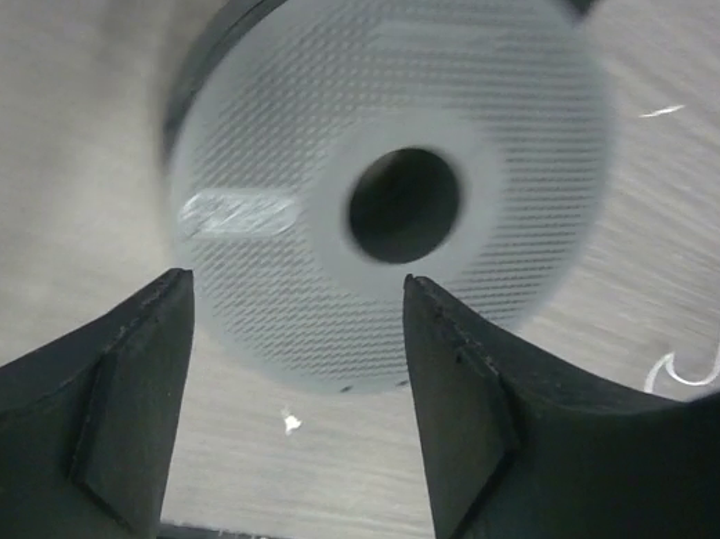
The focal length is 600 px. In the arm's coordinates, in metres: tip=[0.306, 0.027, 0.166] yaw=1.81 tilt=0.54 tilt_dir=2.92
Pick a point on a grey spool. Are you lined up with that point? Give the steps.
Grey spool: pixel (386, 169)
Where the gripper would land: (241, 177)
Gap right in the image: about 0.064 m
Gap up in the image: about -0.007 m
Image right, in the arm's axes = (cos(yaw), sin(yaw)) = (cos(1.81), sin(1.81)) = (-0.237, 0.972)
Image up, in the arm's axes = (-sin(yaw), cos(yaw)) = (-0.972, -0.237)
Move = gap right * image right + gap up * image up = 0.064 * (-0.237, 0.972) + (-0.007) * (-0.972, -0.237) = (-0.008, 0.064) m
Goal = tip + move = (0.306, 0.027) + (-0.008, 0.064) = (0.298, 0.091) m
Length of the move = sqrt((-0.008)^2 + 0.064^2) = 0.064 m
Lined up (within 0.02 m)? 0.064 >= 0.02, so no
